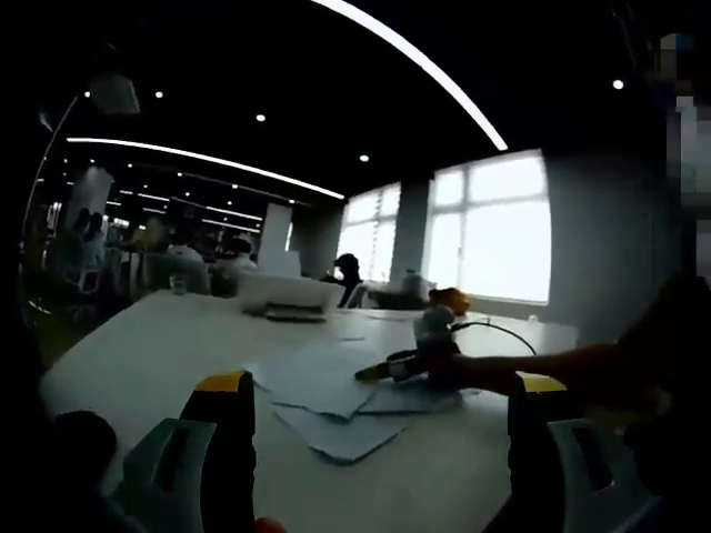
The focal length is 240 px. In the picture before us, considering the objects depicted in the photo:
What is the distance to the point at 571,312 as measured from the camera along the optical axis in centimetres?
163.4

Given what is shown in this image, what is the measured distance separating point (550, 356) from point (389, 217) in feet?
12.64

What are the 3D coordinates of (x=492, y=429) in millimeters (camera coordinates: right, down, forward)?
(164, 223, 236)

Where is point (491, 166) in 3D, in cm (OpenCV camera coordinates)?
(149.9, -130.6, 252.8)

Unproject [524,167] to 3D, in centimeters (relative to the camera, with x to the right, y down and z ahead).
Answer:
(176.8, -118.7, 215.3)

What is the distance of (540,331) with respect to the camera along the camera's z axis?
1.13 metres

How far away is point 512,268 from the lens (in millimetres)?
2244

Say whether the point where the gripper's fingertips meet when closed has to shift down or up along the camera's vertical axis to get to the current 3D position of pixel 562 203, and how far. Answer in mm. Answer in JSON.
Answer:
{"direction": "up", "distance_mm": 719}

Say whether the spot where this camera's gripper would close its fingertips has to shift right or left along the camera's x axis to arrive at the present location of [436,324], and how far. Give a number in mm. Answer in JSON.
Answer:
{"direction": "right", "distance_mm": 107}

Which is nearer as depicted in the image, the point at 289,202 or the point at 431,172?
the point at 431,172

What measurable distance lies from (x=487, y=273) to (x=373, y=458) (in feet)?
8.70

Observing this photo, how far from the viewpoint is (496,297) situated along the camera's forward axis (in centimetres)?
234.7

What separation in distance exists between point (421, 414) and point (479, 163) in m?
3.17

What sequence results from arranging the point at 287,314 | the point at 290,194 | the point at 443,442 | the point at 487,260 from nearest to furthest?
the point at 443,442, the point at 287,314, the point at 487,260, the point at 290,194

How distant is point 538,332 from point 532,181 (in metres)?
1.87

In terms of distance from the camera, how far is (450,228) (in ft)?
9.78

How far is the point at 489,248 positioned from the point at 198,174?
559.8 centimetres

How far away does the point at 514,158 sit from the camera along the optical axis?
226.1 centimetres

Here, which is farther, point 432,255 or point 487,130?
point 432,255

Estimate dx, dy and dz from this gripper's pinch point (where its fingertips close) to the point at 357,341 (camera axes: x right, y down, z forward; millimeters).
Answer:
(-49, 166, 542)

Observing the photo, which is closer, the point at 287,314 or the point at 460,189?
the point at 287,314

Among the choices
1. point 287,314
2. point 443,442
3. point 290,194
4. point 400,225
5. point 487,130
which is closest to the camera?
point 443,442

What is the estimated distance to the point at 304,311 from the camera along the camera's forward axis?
906mm

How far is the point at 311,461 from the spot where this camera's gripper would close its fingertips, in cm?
15.4

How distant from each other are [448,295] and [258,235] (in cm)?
520.6

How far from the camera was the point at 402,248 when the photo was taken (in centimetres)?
359.1

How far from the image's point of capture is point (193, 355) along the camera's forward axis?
305mm
